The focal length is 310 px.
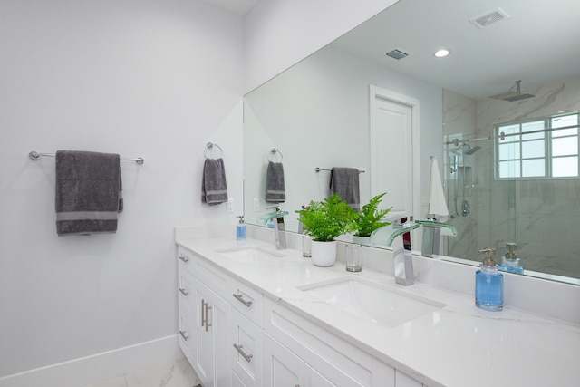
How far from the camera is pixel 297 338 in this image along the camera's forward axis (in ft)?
3.03

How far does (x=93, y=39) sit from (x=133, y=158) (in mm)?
765

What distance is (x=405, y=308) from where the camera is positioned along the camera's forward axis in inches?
41.0

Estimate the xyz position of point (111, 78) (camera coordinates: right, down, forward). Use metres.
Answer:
(-1.15, -0.74, 1.99)

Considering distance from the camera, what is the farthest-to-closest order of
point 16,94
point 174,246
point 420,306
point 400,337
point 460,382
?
point 174,246 > point 16,94 > point 420,306 > point 400,337 > point 460,382

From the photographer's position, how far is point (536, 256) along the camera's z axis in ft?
2.99

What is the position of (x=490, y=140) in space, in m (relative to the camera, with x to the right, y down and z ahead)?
(0.65, -0.17, 1.00)

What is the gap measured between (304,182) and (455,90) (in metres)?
1.05

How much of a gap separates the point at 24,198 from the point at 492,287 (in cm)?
227

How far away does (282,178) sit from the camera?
86.2 inches

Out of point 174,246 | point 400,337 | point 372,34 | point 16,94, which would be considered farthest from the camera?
point 174,246

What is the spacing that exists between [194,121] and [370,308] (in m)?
1.79

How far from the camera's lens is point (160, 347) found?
2.14m

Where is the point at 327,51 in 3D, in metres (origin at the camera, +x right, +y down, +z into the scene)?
(0.21, -0.79, 1.72)

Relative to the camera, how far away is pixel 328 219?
1.42m

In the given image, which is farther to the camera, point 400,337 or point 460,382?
point 400,337

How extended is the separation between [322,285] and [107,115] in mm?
1734

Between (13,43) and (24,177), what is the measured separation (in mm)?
750

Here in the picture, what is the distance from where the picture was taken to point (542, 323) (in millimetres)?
822

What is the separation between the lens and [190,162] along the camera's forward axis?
7.43 ft

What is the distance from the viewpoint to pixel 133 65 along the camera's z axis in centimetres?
206

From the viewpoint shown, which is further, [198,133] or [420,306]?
[198,133]

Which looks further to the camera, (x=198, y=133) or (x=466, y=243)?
(x=198, y=133)
